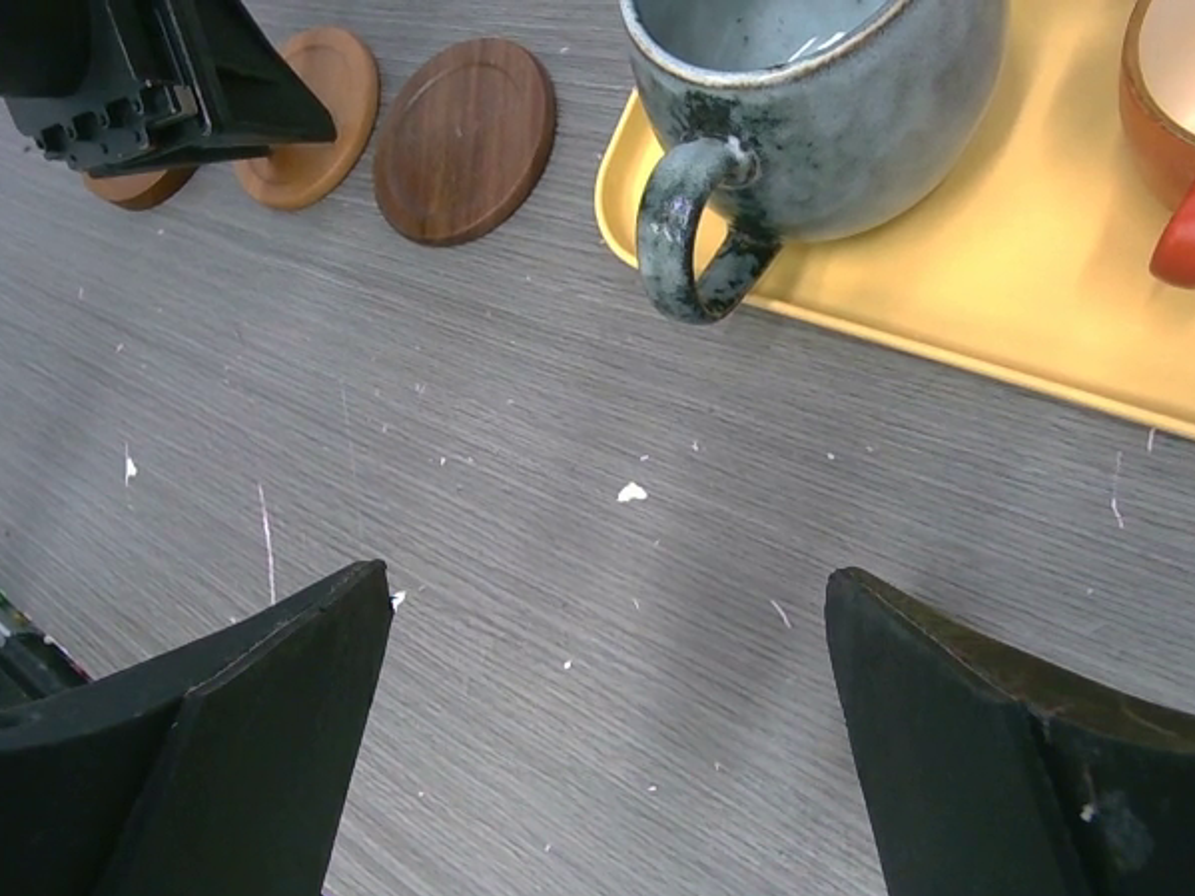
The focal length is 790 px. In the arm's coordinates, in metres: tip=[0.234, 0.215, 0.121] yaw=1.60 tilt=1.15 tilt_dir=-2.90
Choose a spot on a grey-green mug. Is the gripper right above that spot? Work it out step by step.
Grey-green mug: pixel (810, 118)
Spot straight below the gripper: (758, 614)
Error right in the picture ≈ 0.040 m
Error up in the picture ≈ 0.107 m
Picture right, in the arm's axes = (cos(yaw), sin(yaw)) = (cos(1.60), sin(1.60)) = (-0.029, 1.000)
Picture up, in the arm's axes = (-sin(yaw), cos(yaw)) = (-1.000, -0.029)
Move = error right × picture right + error up × picture up = 0.040 × (-0.029, 1.000) + 0.107 × (-1.000, -0.029) = (-0.108, 0.037) m
Target = tip + move = (0.234, 0.215) + (-0.108, 0.037) = (0.126, 0.252) m
Distance to move = √((-0.108)² + 0.037²) = 0.114 m
Lined up (within 0.02 m)? 0.114 ≥ 0.02, so no
